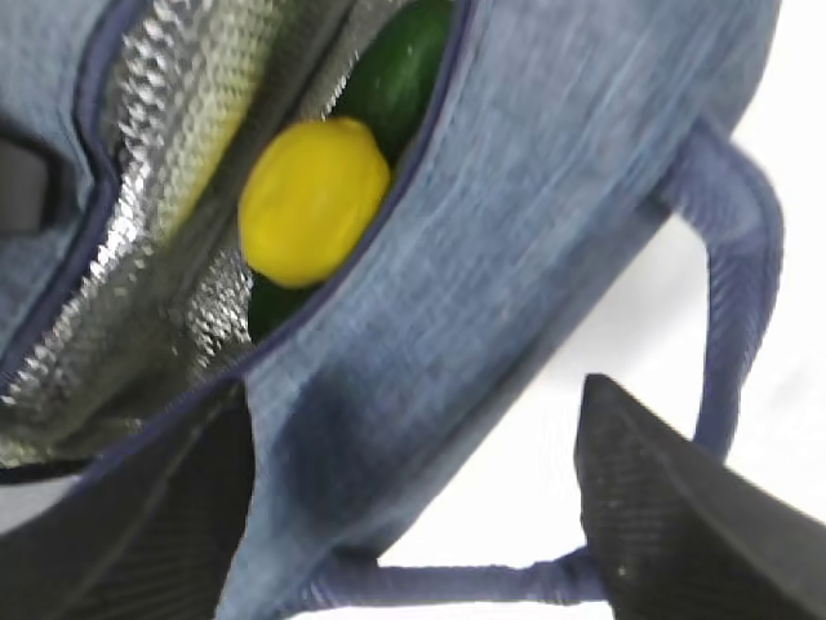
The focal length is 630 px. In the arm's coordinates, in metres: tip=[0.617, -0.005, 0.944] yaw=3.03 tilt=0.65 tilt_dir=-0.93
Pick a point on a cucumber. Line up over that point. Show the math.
Cucumber: pixel (399, 63)
Going straight down, the gripper lands at: (583, 355)
Error right in the picture ≈ -0.051 m
Error up in the picture ≈ 0.110 m
Picture right, in the arm's axes = (cos(yaw), sin(yaw)) = (cos(3.03), sin(3.03)) = (-0.994, 0.111)
Picture up, in the arm's axes = (-sin(yaw), cos(yaw)) = (-0.111, -0.994)
Move = error right * picture right + error up * picture up = -0.051 * (-0.994, 0.111) + 0.110 * (-0.111, -0.994) = (0.038, -0.115) m
Target = tip + move = (0.617, -0.005) + (0.038, -0.115) = (0.655, -0.120) m
Length of the move = sqrt(0.038^2 + (-0.115)^2) = 0.121 m
Lined up before the move (within 0.02 m)? 0.121 >= 0.02, so no
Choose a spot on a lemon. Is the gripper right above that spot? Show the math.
Lemon: pixel (312, 200)
Going straight down, the gripper lands at: (583, 355)
Error right in the picture ≈ -0.068 m
Error up in the picture ≈ 0.057 m
Picture right, in the arm's axes = (cos(yaw), sin(yaw)) = (cos(3.03), sin(3.03)) = (-0.994, 0.111)
Picture up, in the arm's axes = (-sin(yaw), cos(yaw)) = (-0.111, -0.994)
Move = error right * picture right + error up * picture up = -0.068 * (-0.994, 0.111) + 0.057 * (-0.111, -0.994) = (0.061, -0.064) m
Target = tip + move = (0.617, -0.005) + (0.061, -0.064) = (0.678, -0.069) m
Length of the move = sqrt(0.061^2 + (-0.064)^2) = 0.088 m
Lined up (within 0.02 m)? 0.088 >= 0.02, so no
